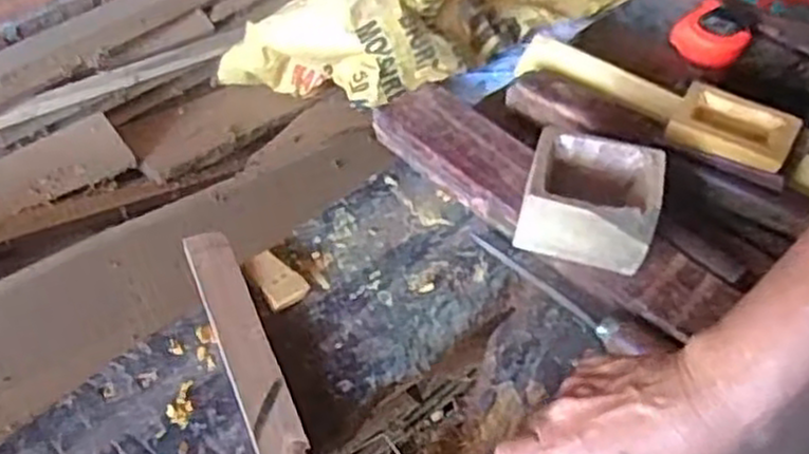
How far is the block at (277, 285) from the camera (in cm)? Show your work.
Endpoints: (258, 253), (296, 305)
Actual size ≈ 5.3 cm
Size in the image = √((296 − 258)² + (305 − 253)²) = 64 px
Focal length ≈ 790 px
Distance from the camera = focal length × actual size ÷ size in the image = 790 × 5.3 ÷ 64 = 65.4 cm
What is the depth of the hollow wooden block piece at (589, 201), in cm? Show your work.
Endpoints: (525, 187), (660, 216)
Actual size ≈ 11.0 cm
Size in the image = √((660 − 525)² + (216 − 187)²) = 138 px
Distance from the camera = focal length × actual size ÷ size in the image = 790 × 11.0 ÷ 138 = 63.0 cm
